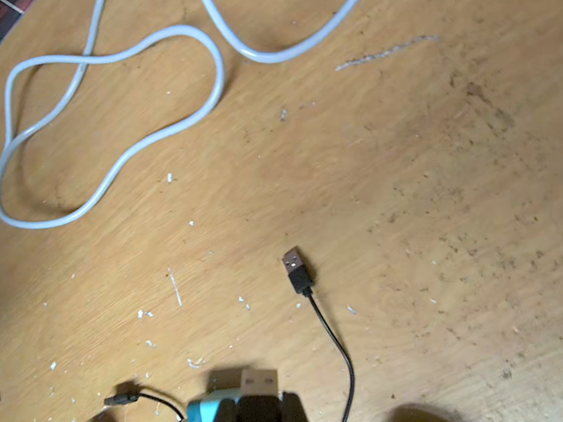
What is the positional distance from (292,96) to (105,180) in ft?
0.60

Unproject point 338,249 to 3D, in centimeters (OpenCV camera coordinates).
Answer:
(3.7, 2.4, 22.4)

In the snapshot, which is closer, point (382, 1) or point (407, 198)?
point (407, 198)

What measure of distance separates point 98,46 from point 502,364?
16.38 inches

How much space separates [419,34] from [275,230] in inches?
5.94

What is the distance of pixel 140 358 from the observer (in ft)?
0.86

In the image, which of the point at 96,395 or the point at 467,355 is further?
the point at 96,395

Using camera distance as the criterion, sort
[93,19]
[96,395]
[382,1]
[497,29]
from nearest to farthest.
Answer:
[497,29] < [382,1] < [96,395] < [93,19]

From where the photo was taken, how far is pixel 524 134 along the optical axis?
0.661 ft

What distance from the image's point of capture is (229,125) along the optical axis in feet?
0.87

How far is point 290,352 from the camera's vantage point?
224 millimetres

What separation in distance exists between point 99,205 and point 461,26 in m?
0.31

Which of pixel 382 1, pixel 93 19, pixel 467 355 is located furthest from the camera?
pixel 93 19

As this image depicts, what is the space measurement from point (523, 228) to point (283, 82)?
175mm

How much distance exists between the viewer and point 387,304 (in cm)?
21.0

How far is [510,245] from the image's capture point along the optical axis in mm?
195

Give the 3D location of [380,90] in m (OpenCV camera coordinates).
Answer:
(0.064, -0.074, 0.231)

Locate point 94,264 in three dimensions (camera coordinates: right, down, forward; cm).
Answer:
(-17.8, 4.7, 29.5)

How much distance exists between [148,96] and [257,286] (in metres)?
0.19

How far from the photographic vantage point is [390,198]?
219mm

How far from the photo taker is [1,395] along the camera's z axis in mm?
313

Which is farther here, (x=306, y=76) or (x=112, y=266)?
(x=112, y=266)

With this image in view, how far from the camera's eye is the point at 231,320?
0.793 ft
